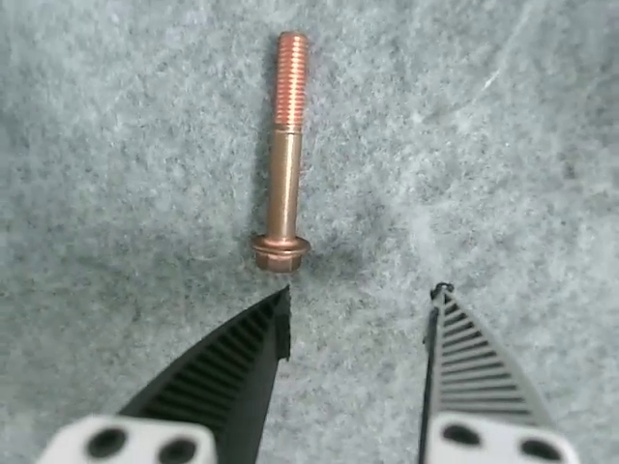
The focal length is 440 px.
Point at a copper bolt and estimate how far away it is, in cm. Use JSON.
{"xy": [280, 250], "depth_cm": 14.4}
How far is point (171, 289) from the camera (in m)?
0.17
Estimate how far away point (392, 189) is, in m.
0.14
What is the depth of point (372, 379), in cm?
16.8
